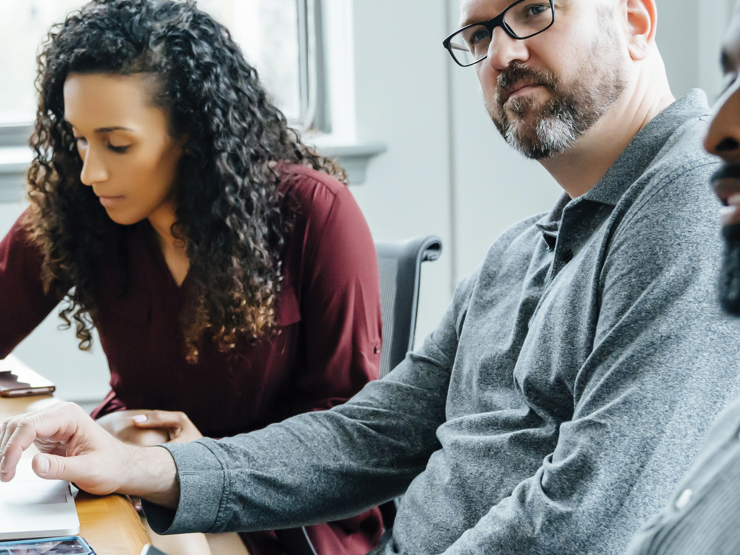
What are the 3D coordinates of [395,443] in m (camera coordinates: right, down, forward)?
(0.03, 0.20, 1.80)

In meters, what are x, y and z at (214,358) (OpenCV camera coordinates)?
(-0.22, 0.11, 2.09)

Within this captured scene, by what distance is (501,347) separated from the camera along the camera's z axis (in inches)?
64.8

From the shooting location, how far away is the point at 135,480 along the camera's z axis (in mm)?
1592

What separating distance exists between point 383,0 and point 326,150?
0.38 metres

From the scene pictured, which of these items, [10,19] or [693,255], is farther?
[10,19]

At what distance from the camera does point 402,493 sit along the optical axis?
1853mm

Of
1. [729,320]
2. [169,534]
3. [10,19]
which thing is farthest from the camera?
[10,19]

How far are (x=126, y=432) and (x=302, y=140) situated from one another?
0.65 meters

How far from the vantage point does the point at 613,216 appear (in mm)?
1521

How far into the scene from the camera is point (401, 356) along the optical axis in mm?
2334

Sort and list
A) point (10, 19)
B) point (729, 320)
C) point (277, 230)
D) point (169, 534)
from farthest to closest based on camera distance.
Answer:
point (10, 19) > point (277, 230) > point (169, 534) > point (729, 320)

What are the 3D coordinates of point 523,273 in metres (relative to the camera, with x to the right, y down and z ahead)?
(0.17, 0.00, 1.70)

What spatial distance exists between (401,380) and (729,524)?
93 cm

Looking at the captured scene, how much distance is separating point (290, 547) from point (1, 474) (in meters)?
0.50

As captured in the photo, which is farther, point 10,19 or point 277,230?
point 10,19

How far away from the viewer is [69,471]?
1.54 metres

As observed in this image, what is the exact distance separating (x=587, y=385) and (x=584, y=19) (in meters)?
0.46

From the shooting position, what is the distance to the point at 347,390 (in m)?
2.07

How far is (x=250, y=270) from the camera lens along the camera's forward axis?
203 centimetres

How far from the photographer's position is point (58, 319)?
3.62 m

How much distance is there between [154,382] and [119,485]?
58 centimetres

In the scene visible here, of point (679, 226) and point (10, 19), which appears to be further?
point (10, 19)
